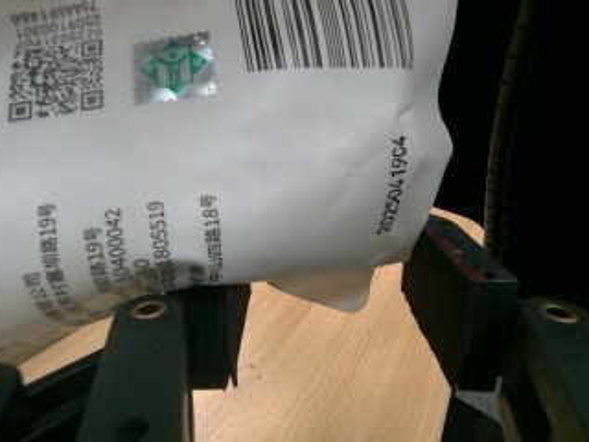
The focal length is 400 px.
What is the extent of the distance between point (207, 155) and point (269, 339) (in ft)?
0.617

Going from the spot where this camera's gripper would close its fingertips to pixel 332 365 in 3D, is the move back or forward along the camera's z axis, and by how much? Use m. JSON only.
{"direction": "forward", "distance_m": 0.109}

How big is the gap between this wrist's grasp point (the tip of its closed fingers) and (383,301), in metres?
0.177

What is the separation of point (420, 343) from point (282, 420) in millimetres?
101

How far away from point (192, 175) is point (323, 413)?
171 millimetres

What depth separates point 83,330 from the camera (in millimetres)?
219

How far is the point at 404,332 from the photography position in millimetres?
251

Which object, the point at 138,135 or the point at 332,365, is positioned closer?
the point at 138,135

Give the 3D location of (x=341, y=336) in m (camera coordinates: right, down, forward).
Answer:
(0.028, 0.070, 0.242)

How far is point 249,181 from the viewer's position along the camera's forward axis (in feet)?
0.203

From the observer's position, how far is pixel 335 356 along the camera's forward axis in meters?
0.228

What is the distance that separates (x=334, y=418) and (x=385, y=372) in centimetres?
4.4

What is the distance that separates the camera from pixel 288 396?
0.659 feet

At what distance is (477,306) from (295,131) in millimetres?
43

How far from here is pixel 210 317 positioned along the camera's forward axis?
7.0cm

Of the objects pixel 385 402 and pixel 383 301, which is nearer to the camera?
pixel 385 402

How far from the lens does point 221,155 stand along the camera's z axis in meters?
0.061

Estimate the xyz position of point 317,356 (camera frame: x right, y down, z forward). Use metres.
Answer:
(0.013, 0.077, 0.226)

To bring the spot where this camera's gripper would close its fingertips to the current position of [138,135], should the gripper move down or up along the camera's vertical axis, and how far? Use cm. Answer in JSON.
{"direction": "up", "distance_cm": 2.1}

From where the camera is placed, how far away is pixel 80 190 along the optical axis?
6.0cm

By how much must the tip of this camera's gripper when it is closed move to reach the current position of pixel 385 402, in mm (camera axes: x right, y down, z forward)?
(39, 86, 92)

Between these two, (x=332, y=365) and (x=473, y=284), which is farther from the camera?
(x=332, y=365)

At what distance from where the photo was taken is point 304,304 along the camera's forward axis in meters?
0.261

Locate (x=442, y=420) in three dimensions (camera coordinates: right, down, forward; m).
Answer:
(0.074, 0.100, 0.200)

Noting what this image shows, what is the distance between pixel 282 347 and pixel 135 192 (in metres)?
0.186

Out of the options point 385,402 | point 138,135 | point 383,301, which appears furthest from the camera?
point 383,301

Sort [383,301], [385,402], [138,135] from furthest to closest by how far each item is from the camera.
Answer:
[383,301], [385,402], [138,135]
